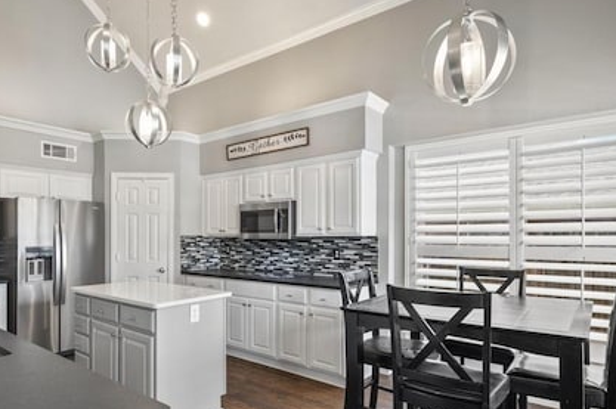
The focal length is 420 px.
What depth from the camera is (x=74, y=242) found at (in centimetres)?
468

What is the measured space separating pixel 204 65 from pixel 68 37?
1.79m

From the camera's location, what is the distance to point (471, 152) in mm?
3870

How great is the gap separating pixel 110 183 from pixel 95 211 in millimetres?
413

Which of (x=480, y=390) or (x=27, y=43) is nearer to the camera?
(x=480, y=390)

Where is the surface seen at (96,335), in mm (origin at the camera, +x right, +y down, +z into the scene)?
(-1689, 1050, 3148)

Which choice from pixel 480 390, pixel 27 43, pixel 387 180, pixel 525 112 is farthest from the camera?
pixel 27 43

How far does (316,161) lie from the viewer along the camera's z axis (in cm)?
441

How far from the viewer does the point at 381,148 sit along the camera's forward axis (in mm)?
4331

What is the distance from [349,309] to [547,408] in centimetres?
210

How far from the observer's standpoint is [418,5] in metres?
4.25

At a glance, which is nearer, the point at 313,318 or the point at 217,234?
the point at 313,318

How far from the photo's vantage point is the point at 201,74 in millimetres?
6083

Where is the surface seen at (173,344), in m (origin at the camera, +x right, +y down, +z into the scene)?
(-0.97, 1.01, 2.86)

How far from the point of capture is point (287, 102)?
5202mm

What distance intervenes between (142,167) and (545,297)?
15.0ft

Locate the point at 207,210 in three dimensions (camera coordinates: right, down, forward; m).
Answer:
(-1.34, 0.09, 5.44)

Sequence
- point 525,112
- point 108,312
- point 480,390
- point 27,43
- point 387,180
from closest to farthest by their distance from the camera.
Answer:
point 480,390 < point 108,312 < point 525,112 < point 387,180 < point 27,43

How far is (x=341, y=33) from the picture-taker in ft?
15.7

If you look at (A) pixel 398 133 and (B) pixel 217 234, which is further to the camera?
(B) pixel 217 234

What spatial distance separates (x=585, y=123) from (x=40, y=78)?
5.86 m

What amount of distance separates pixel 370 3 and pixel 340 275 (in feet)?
9.87

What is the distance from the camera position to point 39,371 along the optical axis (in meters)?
1.25
